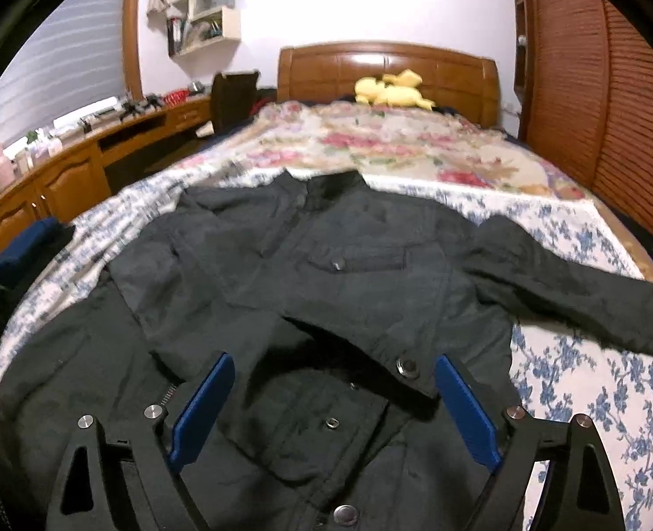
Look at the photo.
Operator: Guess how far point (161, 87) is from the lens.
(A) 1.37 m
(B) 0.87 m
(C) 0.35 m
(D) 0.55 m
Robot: A
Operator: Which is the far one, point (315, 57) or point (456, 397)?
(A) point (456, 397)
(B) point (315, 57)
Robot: B
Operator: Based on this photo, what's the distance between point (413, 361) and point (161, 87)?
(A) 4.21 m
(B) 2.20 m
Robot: B
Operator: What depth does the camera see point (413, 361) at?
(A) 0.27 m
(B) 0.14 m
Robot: B
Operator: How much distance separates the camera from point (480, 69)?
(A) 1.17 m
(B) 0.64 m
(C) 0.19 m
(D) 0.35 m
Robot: A
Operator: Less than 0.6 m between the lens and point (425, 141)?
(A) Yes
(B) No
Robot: B
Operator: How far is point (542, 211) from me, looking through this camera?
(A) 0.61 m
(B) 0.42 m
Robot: B
